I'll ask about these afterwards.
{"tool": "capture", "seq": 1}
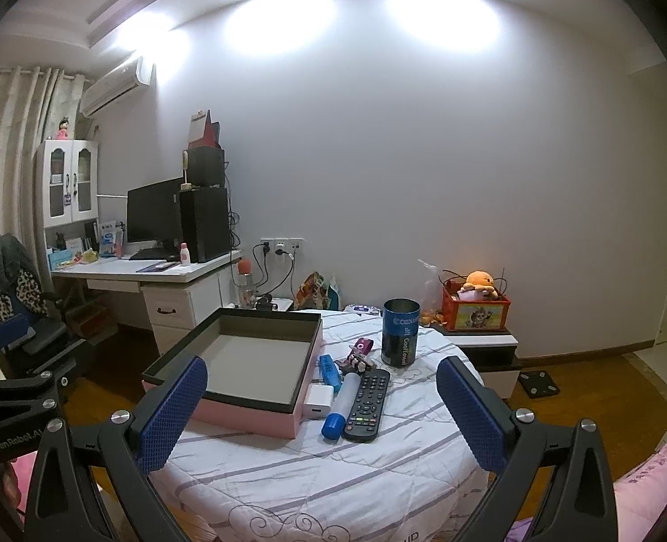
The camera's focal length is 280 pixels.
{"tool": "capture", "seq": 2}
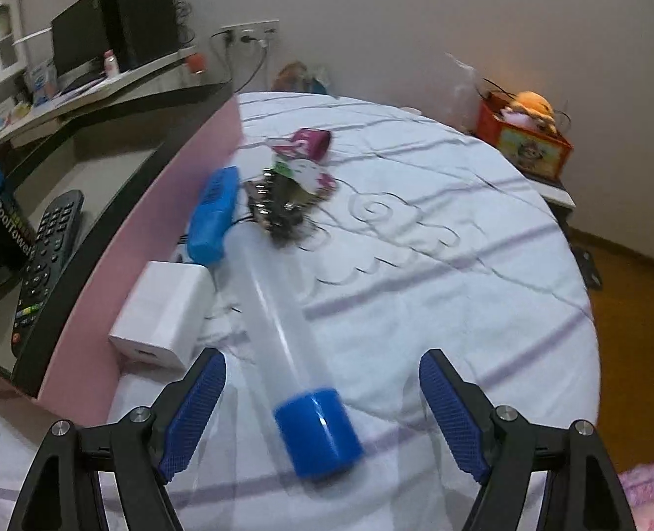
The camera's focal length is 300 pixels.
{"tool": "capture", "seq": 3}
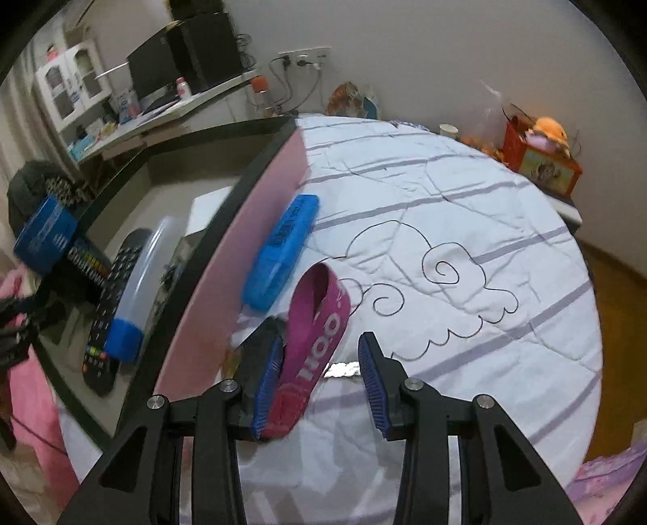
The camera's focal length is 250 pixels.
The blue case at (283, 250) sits 159 millimeters from the camera.
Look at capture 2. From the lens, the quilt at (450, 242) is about 175 millimeters away.
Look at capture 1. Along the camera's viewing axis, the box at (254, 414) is 291 millimeters out.
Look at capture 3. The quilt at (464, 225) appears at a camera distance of 166 millimeters.
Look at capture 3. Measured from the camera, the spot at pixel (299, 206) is 188 millimeters away.
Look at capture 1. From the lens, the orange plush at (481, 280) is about 1205 millimeters away.
